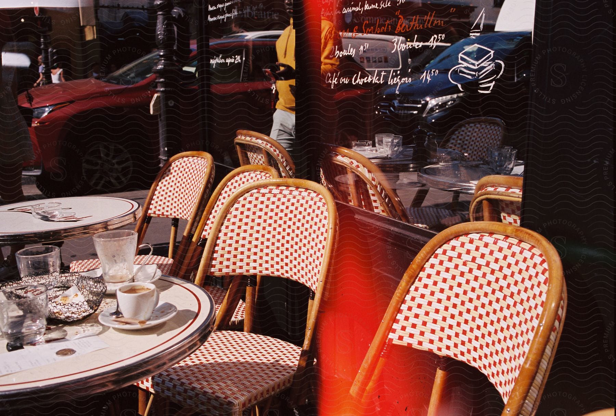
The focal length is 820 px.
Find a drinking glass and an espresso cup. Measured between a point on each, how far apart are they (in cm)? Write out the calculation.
Drinking glass: at (118, 255), depth ≈ 152.1 cm
Espresso cup: at (137, 299), depth ≈ 136.5 cm
Difference in the image plane ≈ 9.5 cm
Depth difference = 152.1 − 136.5 = 15.6 cm
Total distance = √(difference in the image plane² + depth difference²) = √(9.5² + 15.6²) = 18.3 cm
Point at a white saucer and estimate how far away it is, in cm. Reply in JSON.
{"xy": [137, 277], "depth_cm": 156.0}
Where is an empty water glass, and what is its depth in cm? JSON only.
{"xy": [39, 261], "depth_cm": 151.8}
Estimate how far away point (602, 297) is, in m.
1.38
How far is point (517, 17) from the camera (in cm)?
145.2
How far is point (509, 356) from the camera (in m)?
1.30
